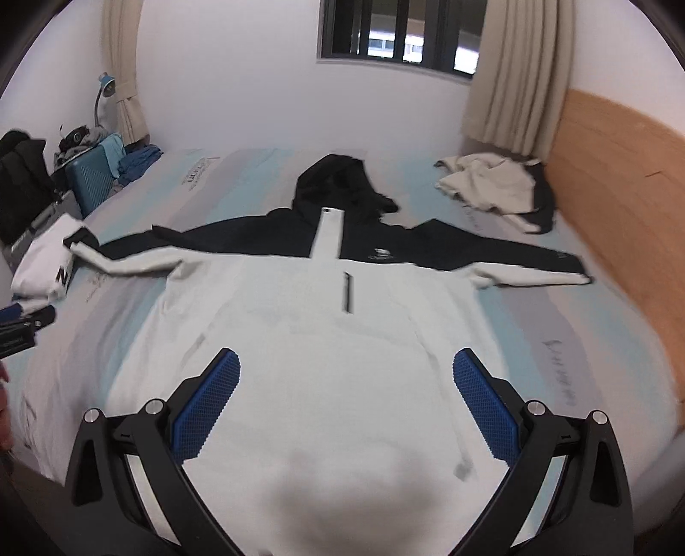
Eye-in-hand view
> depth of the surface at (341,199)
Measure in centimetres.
About 73.9cm
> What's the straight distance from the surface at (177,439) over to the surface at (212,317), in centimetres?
About 39.3cm
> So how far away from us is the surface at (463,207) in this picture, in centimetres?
About 81.6cm
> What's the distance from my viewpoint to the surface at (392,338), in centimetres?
About 39.6cm
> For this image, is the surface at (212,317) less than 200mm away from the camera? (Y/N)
N
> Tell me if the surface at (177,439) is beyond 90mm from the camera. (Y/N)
N
